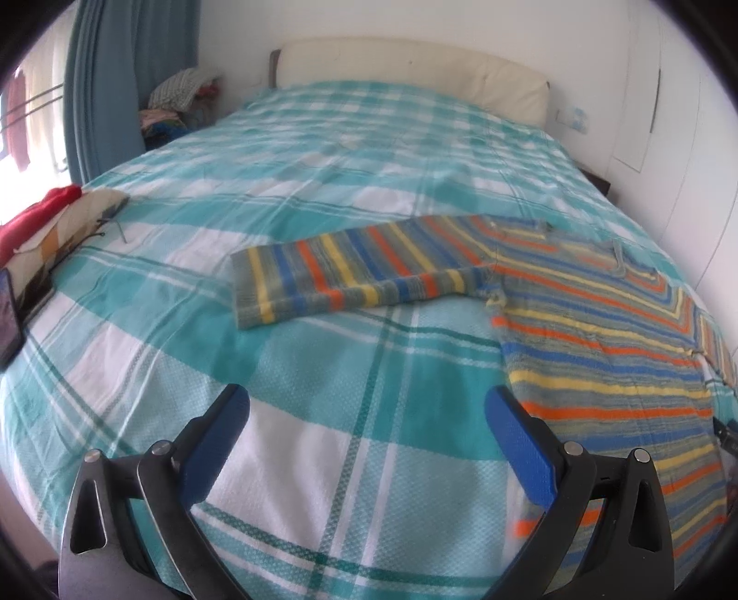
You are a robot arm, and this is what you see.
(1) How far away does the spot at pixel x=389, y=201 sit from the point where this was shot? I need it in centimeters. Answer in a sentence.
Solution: In camera coordinates, the spot at pixel x=389, y=201 has a depth of 36.7 cm.
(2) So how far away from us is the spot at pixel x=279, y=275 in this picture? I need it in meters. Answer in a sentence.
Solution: The spot at pixel x=279, y=275 has a depth from the camera of 0.249 m.
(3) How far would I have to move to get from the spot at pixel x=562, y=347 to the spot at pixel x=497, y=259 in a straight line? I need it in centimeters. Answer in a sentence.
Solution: The straight-line distance between the spot at pixel x=562, y=347 and the spot at pixel x=497, y=259 is 12.4 cm.
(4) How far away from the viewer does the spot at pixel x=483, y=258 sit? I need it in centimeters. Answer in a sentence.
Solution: The spot at pixel x=483, y=258 sits 28.6 cm from the camera.
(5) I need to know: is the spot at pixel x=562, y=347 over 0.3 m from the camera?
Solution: no
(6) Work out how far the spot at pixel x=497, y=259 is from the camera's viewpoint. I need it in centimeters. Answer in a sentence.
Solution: The spot at pixel x=497, y=259 has a depth from the camera of 28.7 cm.
